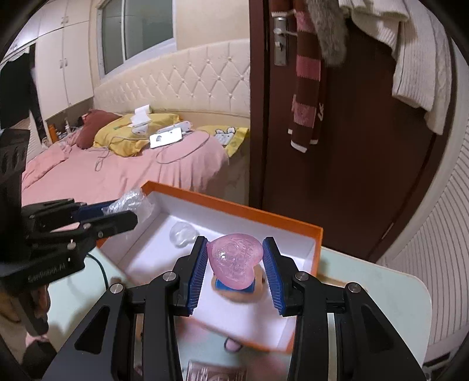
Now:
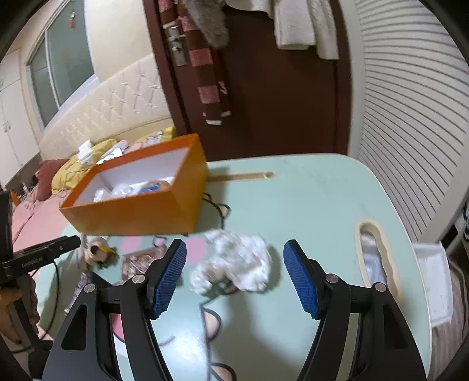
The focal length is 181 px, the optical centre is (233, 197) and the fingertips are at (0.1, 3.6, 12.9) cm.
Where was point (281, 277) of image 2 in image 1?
out of view
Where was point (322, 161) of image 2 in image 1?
[404, 284]
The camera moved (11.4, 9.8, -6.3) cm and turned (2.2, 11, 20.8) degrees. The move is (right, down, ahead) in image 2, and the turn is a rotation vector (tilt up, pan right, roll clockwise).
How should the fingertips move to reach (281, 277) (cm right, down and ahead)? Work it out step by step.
Same point in image 1: out of view, so can't triangulate
Depth by eye ≈ 14.3 cm
Right of the camera ≈ 4.2 cm
Down from the camera ≈ 7.0 cm
Offset = (right, down, depth) - fingertips = (4.2, 7.0, 14.3) - (0.1, 3.6, 12.9) = (4.1, 3.4, 1.4) cm
Would closing now pinch that exact spot? no
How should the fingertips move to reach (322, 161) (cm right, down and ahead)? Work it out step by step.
Same point in image 1: (404, 284)
Lens distortion: too large to triangulate
Depth by eye ≈ 24.9 cm
Right of the camera ≈ 13.6 cm
Down from the camera ≈ -5.5 cm
Offset = (right, down, depth) - fingertips = (13.6, -5.5, 24.9) - (0.1, 3.6, 12.9) = (13.5, -9.1, 12.0) cm
Would closing now pinch that exact spot? no
